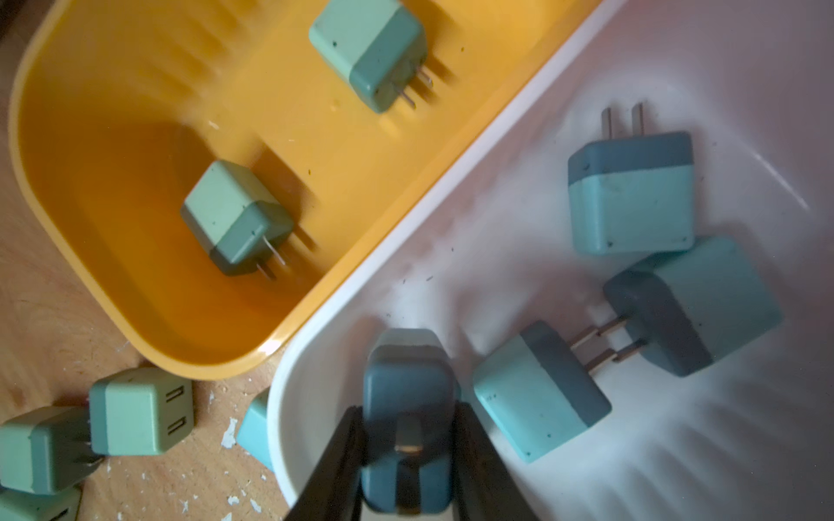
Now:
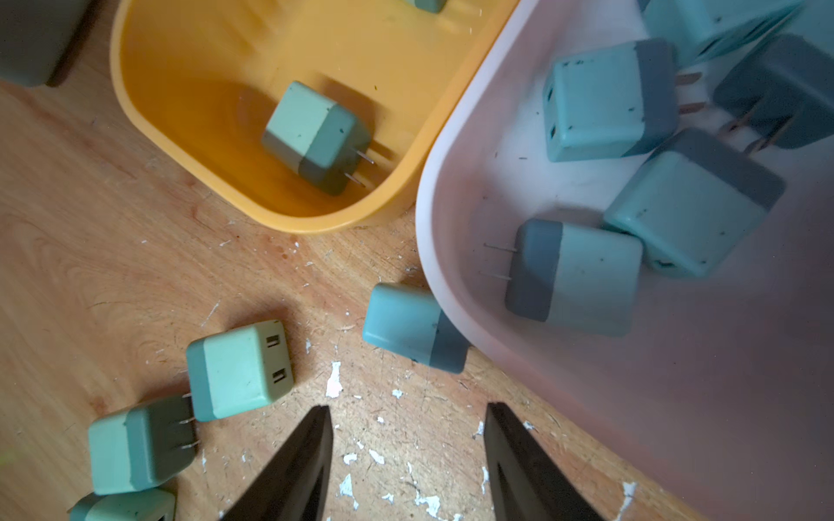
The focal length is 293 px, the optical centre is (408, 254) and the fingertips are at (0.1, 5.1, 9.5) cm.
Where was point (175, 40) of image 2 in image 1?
[95, 94]
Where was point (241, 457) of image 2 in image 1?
[141, 475]
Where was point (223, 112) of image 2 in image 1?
[152, 155]
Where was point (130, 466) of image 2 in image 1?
[32, 474]
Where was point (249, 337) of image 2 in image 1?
[148, 395]
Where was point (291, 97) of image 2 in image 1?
[212, 179]
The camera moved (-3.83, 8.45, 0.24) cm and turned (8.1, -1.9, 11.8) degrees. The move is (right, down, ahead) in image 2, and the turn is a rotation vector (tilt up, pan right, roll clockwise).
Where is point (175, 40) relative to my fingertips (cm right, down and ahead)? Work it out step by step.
Same point in image 1: (95, 94)
Lens distortion: small
Corrected for the turn = (95, 94) rotated by (-8.1, 1.9, -11.8) degrees = (109, 208)
Parallax in y = 208 - 40 = 168 px
Pixels from centre = 208 - 254 = -46 px
Depth = (focal length * move down - pixels from centre * move ahead) / parallax = (293 * 8.45 - (-46) * 0.24) / 168 = (2475.85 - (-11.04)) / 168 = 2486.89 / 168 = 14.8 cm
Right of the camera: about -11.8 cm
Down from the camera: about -10.1 cm
From the fingertips = (right, down, depth) - fingertips = (-11.8, -10.1, 14.8) - (0.1, 5.1, 9.5) = (-11.9, -15.2, 5.3) cm
Between the fingers? no
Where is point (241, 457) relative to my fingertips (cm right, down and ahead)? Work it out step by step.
Same point in image 1: (141, 475)
Lens distortion: small
Corrected for the turn = (141, 475) rotated by (-8.1, 1.9, -11.8) degrees = (182, 598)
Parallax in y = 598 - 457 = 141 px
Pixels from centre = 598 - 254 = 344 px
Depth = (focal length * move down - pixels from centre * move ahead) / parallax = (293 * 8.45 - 344 * 0.24) / 141 = (2475.85 - 82.56) / 141 = 2393.29 / 141 = 17.0 cm
Right of the camera: about -9.7 cm
Down from the camera: about 11.1 cm
From the fingertips = (right, down, depth) - fingertips = (-9.7, 11.1, 17.0) - (0.1, 5.1, 9.5) = (-9.8, 6.0, 7.5) cm
Between the fingers? no
